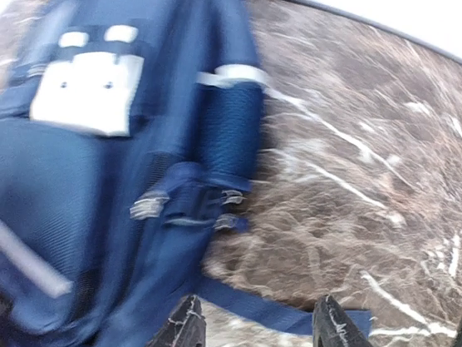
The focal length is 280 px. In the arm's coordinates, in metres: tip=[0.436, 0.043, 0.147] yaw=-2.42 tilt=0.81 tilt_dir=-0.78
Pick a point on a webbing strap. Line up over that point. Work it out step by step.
Webbing strap: pixel (249, 301)
Spot straight below the gripper: (273, 290)
Error right in the picture ~ -0.020 m
Error up in the picture ~ -0.009 m
Picture right, in the arm's axes = (cos(yaw), sin(yaw)) = (cos(-2.42), sin(-2.42)) = (-0.751, -0.661)
Picture up, in the arm's axes = (-sin(yaw), cos(yaw)) = (0.661, -0.751)
Move = error right * picture right + error up * picture up = -0.020 * (-0.751, -0.661) + (-0.009) * (0.661, -0.751) = (0.009, 0.020) m
New position = tip + move = (0.436, 0.043) + (0.009, 0.020) = (0.445, 0.063) m
Distance to move = sqrt(0.009**2 + 0.020**2) = 0.022 m
Lined up before moving (within 0.02 m)? 0.022 >= 0.02, so no
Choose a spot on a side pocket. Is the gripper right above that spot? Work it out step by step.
Side pocket: pixel (228, 130)
Spot straight below the gripper: (273, 290)
Error right in the picture ~ -0.025 m
Error up in the picture ~ 0.109 m
Picture right, in the arm's axes = (cos(yaw), sin(yaw)) = (cos(-2.42), sin(-2.42)) = (-0.751, -0.661)
Picture up, in the arm's axes = (-sin(yaw), cos(yaw)) = (0.661, -0.751)
Move = error right * picture right + error up * picture up = -0.025 * (-0.751, -0.661) + 0.109 * (0.661, -0.751) = (0.091, -0.065) m
New position = tip + move = (0.436, 0.043) + (0.091, -0.065) = (0.527, -0.022) m
Distance to move = sqrt(0.091**2 + (-0.065)**2) = 0.112 m
Lined up (within 0.02 m)? 0.112 >= 0.02, so no
